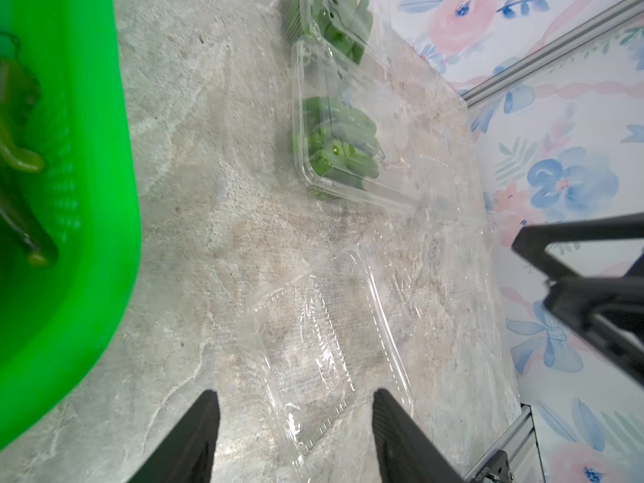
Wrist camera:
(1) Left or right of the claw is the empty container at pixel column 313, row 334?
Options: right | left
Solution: right
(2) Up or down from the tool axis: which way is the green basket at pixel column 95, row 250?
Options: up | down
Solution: up
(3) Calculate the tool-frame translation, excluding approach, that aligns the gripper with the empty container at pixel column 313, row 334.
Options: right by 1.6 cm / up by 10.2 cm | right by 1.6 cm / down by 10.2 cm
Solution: right by 1.6 cm / down by 10.2 cm
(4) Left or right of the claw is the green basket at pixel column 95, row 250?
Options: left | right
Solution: left
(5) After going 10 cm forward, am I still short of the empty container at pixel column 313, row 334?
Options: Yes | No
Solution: Yes
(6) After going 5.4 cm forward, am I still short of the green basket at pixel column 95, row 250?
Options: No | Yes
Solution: No
